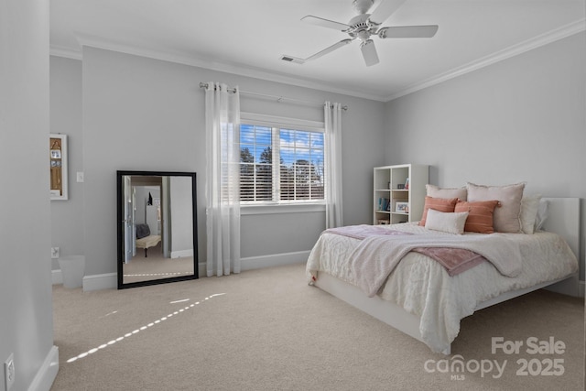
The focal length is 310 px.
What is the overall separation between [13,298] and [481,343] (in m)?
2.69

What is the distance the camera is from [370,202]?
5.22 m

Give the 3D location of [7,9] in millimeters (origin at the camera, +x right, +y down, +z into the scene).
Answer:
(-1197, -780, 1302)

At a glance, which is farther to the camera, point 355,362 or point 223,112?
point 223,112

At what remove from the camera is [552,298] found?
3041mm

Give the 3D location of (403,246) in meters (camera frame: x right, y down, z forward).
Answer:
(0.83, 0.39, 2.34)

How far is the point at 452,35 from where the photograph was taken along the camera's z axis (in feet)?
10.6

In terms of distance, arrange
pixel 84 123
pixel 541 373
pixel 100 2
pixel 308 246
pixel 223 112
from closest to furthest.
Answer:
pixel 541 373
pixel 100 2
pixel 84 123
pixel 223 112
pixel 308 246

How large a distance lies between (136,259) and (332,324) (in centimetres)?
233

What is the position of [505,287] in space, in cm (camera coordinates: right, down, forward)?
(161, 70, 234)

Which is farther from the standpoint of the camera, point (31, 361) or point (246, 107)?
point (246, 107)

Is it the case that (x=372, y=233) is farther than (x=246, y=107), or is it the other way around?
(x=246, y=107)

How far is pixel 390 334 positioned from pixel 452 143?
3.03 m

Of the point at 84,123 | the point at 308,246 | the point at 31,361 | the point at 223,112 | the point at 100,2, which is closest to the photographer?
the point at 31,361

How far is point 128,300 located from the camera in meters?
3.03

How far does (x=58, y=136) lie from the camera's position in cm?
353

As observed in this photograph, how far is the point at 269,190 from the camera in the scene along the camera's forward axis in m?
4.40

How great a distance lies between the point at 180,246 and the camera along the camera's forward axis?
3.71 metres

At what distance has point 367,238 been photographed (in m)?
2.74

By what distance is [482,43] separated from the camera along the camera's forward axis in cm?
341

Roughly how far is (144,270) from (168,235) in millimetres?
460

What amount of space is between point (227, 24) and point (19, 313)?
2805 millimetres

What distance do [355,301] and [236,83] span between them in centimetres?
306
